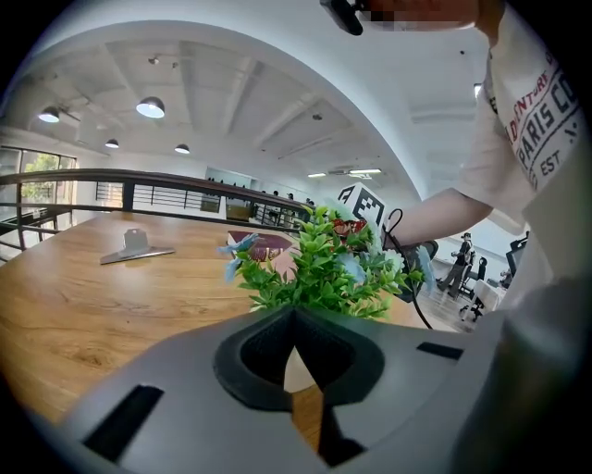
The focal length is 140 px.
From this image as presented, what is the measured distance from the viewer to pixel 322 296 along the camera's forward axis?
11.4cm

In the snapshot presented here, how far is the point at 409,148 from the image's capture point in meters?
1.884

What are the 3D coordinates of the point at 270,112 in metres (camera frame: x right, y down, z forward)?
(-0.586, -3.295, 2.934)

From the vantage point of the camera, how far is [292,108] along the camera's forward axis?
263.5 cm

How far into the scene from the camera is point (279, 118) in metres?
3.095

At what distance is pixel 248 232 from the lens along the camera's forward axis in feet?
1.627

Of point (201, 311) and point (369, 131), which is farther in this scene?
point (369, 131)

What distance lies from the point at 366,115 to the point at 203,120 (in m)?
4.997

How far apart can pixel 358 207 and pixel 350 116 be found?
172.2 cm

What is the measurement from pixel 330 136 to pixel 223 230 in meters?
4.070

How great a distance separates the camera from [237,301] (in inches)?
8.40

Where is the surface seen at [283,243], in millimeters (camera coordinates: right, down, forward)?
(-32, 23, 476)

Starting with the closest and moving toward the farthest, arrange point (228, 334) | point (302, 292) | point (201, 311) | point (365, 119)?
point (228, 334) → point (302, 292) → point (201, 311) → point (365, 119)

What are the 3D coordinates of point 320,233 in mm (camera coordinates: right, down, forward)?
(24, -3, 120)

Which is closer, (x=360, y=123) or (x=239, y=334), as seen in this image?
(x=239, y=334)

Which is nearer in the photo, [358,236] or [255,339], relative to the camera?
[255,339]

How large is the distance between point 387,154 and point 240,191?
218.6 centimetres

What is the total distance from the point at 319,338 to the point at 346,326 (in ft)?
0.063

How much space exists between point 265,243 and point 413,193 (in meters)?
3.981

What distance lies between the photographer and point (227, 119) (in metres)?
3.384

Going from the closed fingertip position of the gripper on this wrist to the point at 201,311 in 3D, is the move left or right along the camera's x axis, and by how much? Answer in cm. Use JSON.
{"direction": "left", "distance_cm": 14.0}

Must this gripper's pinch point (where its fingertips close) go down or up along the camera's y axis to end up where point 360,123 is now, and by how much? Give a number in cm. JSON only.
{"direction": "up", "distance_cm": 137.5}

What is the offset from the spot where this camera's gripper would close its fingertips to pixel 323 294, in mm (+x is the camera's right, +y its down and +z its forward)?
(18, -4, 4)

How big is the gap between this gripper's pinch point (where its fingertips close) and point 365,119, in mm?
1893

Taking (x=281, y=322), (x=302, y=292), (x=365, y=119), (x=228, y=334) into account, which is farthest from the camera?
(x=365, y=119)

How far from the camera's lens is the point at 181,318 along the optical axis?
140mm

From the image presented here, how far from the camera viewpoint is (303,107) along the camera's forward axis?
2.475m
